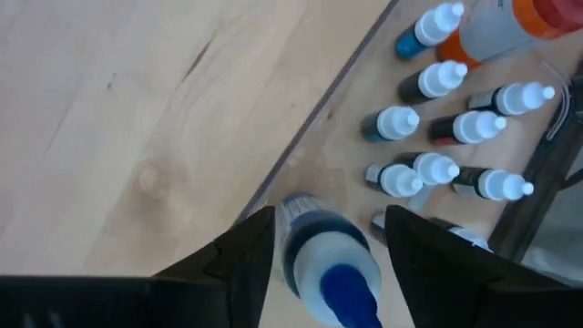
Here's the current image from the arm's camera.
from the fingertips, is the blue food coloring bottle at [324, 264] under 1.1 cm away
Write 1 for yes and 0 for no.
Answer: 0
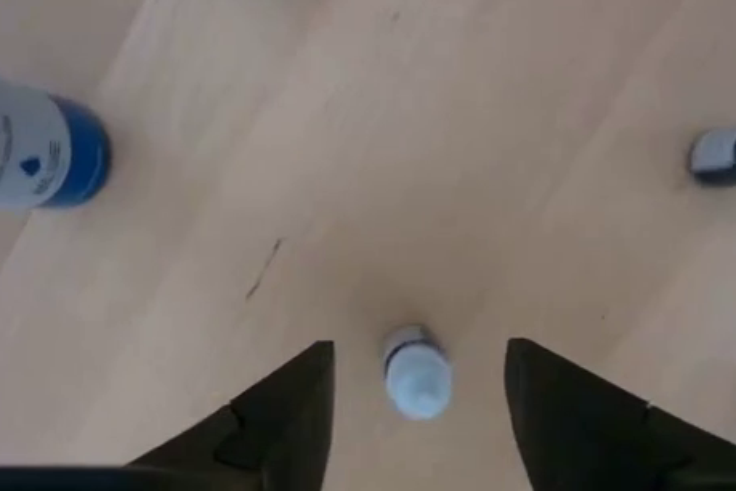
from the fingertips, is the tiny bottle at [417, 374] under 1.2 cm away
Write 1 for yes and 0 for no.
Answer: 0
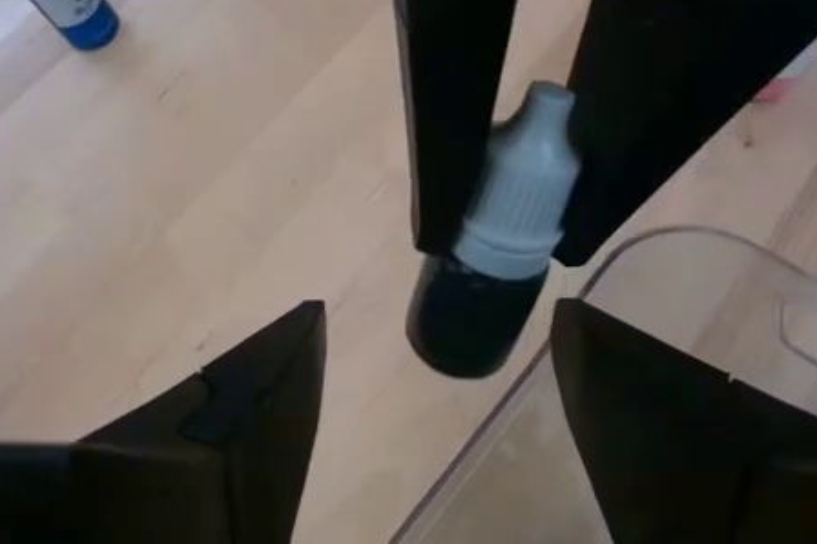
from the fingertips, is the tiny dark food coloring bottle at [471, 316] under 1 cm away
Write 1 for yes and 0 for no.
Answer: 0
